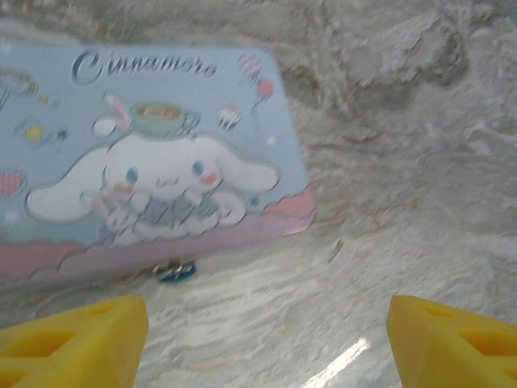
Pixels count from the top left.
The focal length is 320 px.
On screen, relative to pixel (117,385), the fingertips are higher.
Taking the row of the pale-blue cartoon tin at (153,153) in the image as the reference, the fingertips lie below it.
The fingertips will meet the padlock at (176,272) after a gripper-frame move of 65 mm to the left, 78 mm down and 113 mm forward.
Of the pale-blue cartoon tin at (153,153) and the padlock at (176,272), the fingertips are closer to the pale-blue cartoon tin.
